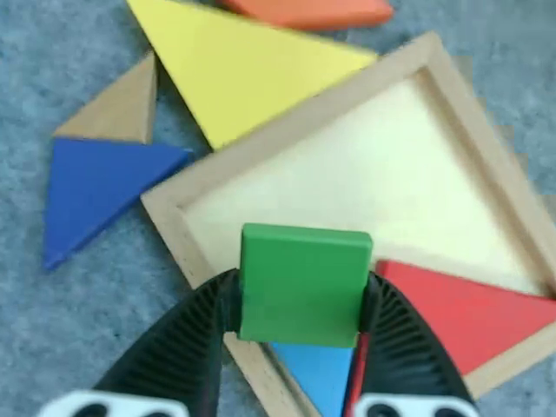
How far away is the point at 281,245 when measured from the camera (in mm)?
108

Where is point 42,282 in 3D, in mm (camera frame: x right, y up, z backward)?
(-90, -27, -143)

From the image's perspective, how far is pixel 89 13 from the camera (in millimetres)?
147

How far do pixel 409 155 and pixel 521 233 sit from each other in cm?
4.8

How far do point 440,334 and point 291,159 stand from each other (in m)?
0.081

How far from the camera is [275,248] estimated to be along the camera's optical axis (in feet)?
0.357

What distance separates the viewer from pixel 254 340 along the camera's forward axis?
11.5 centimetres

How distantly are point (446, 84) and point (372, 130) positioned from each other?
30 millimetres

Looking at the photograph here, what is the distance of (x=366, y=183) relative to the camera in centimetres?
14.5

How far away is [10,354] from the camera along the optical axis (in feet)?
0.464

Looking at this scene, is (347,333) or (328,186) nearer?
(347,333)

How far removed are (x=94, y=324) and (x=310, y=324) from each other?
0.274 feet

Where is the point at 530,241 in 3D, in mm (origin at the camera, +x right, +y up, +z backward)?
(86, -12, -141)

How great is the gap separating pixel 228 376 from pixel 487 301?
0.317 feet

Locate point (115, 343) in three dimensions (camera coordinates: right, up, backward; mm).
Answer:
(-63, -49, -144)

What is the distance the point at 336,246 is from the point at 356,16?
8.9 cm

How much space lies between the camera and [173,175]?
144mm

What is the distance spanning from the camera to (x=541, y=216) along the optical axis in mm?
140

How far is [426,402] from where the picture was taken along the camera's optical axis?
0.240ft

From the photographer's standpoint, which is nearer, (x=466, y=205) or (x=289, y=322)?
(x=289, y=322)

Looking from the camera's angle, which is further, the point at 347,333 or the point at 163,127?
the point at 163,127
